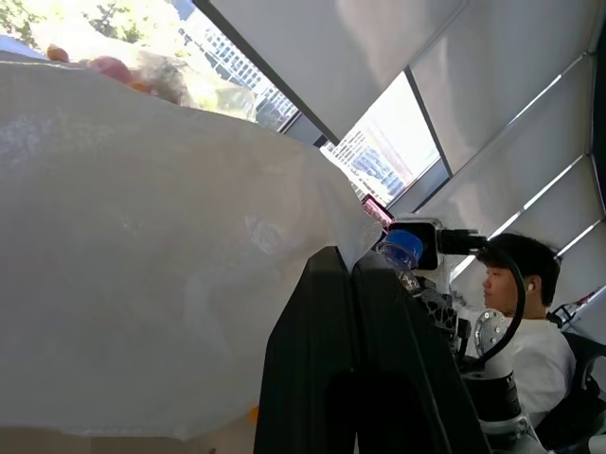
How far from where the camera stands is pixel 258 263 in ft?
0.357

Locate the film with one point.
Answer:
[162, 254]

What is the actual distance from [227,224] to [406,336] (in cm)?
6.5

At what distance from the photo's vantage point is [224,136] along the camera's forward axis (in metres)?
0.117

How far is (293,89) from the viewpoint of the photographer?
117.6 centimetres

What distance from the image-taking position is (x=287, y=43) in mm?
1046

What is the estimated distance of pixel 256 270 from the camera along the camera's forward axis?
10.9 centimetres

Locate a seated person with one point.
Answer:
(511,292)

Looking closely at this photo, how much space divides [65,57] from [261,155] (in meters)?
0.572

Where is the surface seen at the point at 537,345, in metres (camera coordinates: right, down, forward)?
(0.576, 0.287, 0.914)

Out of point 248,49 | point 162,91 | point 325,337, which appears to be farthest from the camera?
point 248,49

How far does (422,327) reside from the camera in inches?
2.56

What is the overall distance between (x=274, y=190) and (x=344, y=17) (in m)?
1.181

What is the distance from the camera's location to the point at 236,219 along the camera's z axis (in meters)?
0.111

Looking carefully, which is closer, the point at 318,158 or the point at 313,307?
the point at 313,307

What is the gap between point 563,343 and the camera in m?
0.940

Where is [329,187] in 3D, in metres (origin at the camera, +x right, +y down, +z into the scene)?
(0.007, -0.011, 0.103)

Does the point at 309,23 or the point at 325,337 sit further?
the point at 309,23
